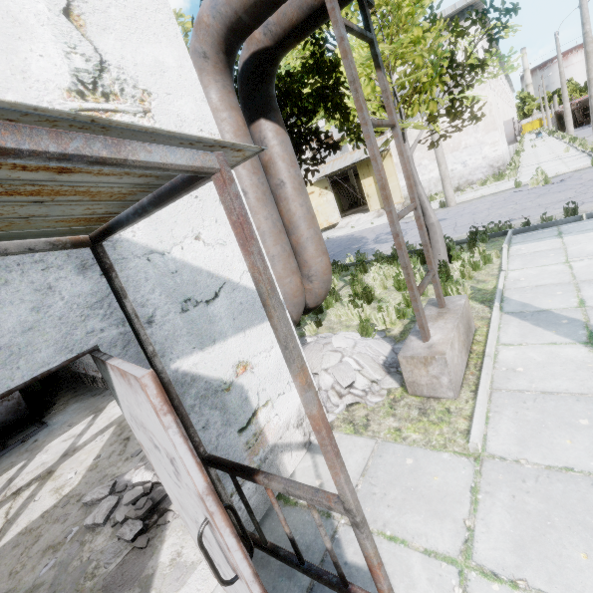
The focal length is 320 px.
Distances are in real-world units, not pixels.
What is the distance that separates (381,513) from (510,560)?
0.95 metres

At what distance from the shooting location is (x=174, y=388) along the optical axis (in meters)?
2.54

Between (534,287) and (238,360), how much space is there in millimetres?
5429

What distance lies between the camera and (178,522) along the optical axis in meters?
3.40

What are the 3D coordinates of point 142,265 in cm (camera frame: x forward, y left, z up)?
(257, 126, 25)

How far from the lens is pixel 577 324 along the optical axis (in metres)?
4.35

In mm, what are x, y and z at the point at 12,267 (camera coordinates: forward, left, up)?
(1934, 1756, 180)

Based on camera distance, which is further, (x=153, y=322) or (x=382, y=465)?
(x=382, y=465)

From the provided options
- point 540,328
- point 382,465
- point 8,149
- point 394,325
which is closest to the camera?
point 8,149

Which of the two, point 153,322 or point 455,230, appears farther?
point 455,230

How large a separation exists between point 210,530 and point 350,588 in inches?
46.2

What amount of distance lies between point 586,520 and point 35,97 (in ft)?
15.8

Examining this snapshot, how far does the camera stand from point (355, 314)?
685 centimetres

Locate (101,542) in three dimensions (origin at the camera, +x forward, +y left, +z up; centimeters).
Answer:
(351, 214, -269)

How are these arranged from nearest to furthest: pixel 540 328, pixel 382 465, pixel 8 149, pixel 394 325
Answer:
pixel 8 149 → pixel 382 465 → pixel 540 328 → pixel 394 325

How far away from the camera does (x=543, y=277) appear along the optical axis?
5.92m

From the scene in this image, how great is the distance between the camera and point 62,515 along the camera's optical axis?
4144 mm

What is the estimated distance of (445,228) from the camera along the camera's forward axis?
12.5 meters

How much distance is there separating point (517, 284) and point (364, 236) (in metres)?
12.2

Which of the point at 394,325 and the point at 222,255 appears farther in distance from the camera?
the point at 394,325

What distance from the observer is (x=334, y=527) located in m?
2.89

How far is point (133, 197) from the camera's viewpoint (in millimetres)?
1644

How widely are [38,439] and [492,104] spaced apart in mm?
26388
